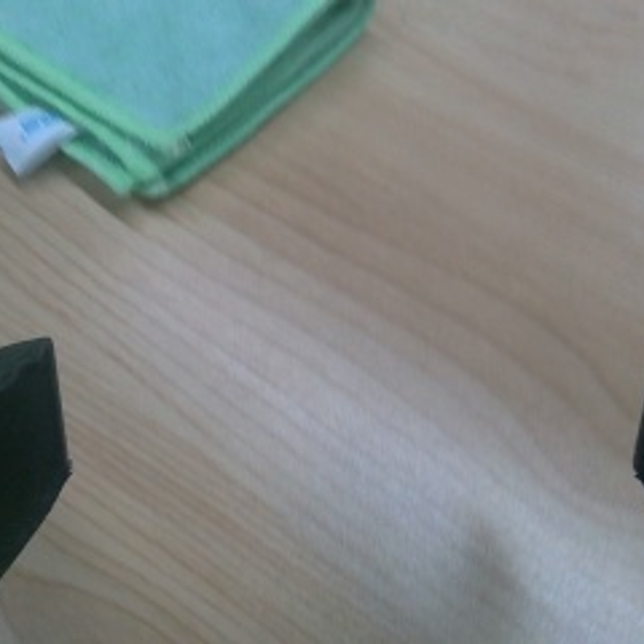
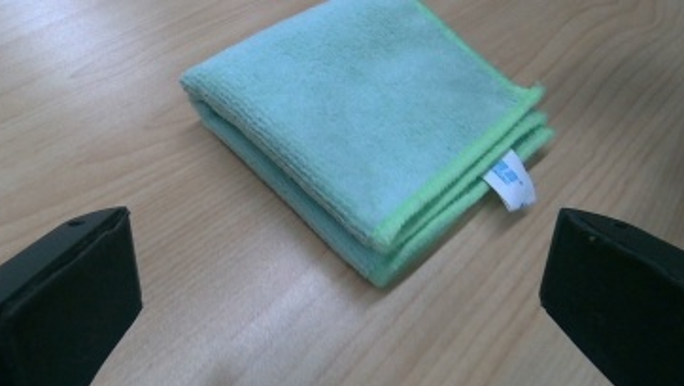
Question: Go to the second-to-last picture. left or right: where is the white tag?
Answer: left

